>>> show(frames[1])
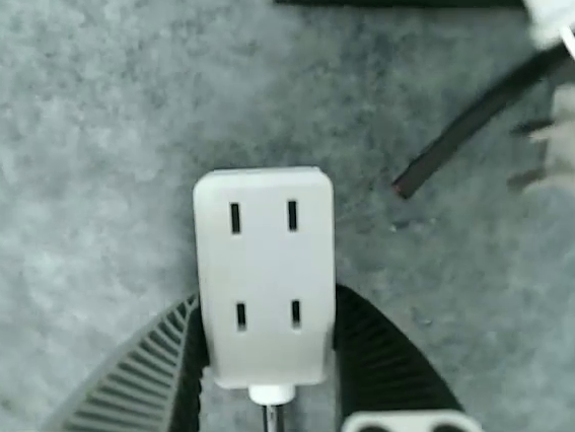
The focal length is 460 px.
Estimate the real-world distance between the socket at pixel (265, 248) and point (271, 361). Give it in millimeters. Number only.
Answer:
26
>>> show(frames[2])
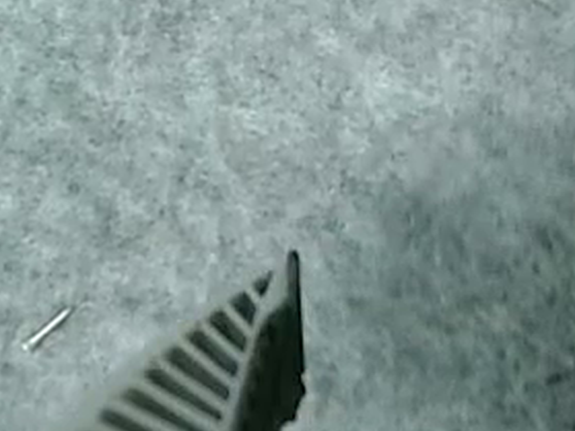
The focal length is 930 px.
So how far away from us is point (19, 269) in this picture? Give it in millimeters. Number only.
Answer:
155
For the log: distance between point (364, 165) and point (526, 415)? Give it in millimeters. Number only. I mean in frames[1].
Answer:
82
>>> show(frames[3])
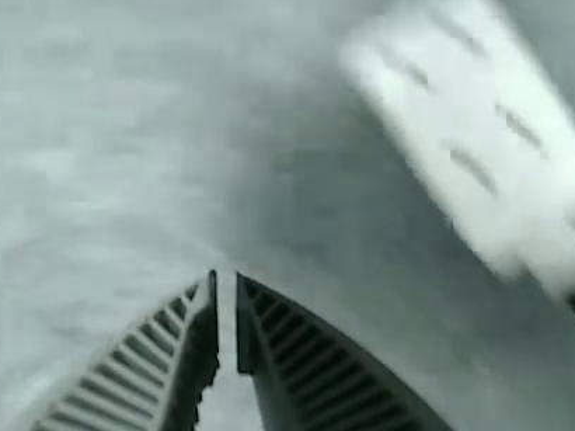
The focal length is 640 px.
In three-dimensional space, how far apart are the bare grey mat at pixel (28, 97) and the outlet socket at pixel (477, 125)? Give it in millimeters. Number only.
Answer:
104
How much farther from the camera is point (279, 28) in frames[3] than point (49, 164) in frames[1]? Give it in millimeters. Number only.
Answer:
32
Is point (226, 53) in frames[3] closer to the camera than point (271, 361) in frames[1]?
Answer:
nope
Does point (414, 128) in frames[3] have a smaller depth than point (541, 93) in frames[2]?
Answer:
yep
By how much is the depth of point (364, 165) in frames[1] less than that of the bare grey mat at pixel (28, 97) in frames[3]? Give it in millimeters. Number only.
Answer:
48
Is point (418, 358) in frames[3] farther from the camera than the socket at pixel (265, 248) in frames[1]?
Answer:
yep
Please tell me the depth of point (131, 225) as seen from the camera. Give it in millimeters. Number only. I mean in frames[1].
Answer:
107
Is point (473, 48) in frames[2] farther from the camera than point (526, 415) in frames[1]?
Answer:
yep
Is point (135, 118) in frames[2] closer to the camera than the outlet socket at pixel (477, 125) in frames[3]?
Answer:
nope
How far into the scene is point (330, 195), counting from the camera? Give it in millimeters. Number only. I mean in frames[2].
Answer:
150
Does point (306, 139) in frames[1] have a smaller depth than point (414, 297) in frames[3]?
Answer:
yep
